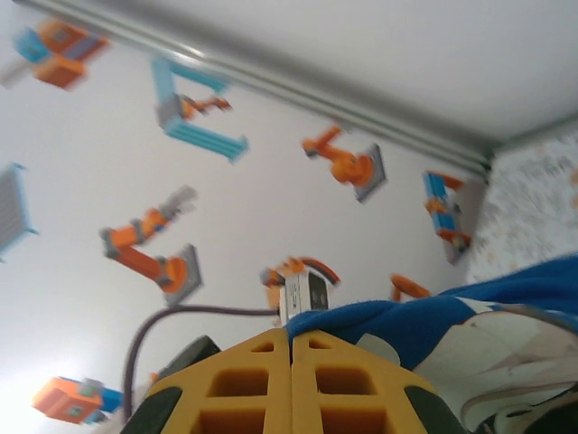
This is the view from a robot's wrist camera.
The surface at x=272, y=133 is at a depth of six hundred ninety-nine millimetres.
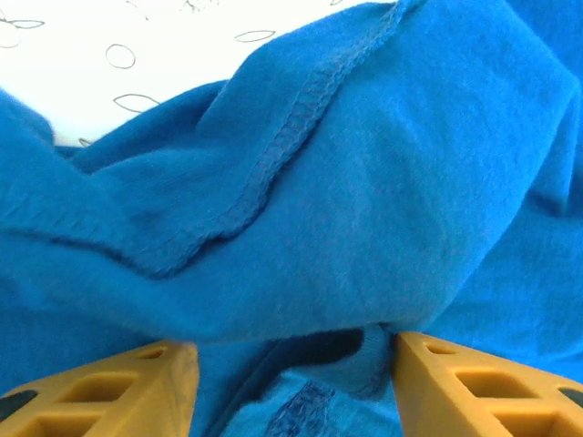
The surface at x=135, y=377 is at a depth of seventy millimetres.
